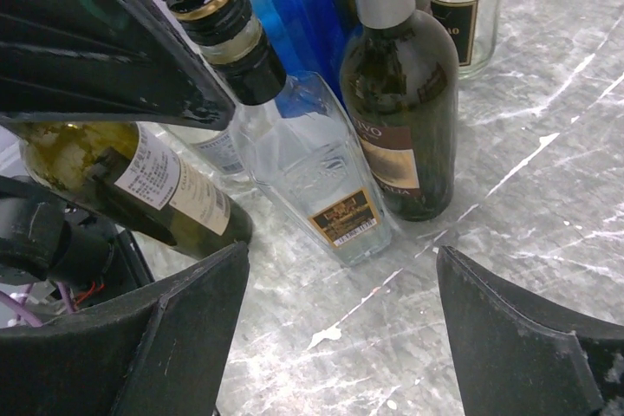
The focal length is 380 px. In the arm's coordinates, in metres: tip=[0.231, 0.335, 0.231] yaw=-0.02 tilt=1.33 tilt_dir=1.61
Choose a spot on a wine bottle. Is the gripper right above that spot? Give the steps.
Wine bottle: pixel (104, 164)
Going straight down, the gripper lands at: (406, 330)
Error right in the picture ≈ -0.172 m
Error up in the picture ≈ 0.085 m
Picture right, in the arm's axes = (cos(yaw), sin(yaw)) = (cos(-0.02), sin(-0.02)) = (1.000, -0.020)
Picture up, in the arm's axes = (-sin(yaw), cos(yaw)) = (0.020, 1.000)
Move = error right · picture right + error up · picture up = -0.172 · (1.000, -0.020) + 0.085 · (0.020, 1.000) = (-0.170, 0.088) m
Target = tip + move = (0.231, 0.335) + (-0.170, 0.088) = (0.061, 0.423) m
Length of the move = √((-0.170)² + 0.088²) = 0.191 m
Lined up (within 0.02 m)? 0.191 ≥ 0.02, so no
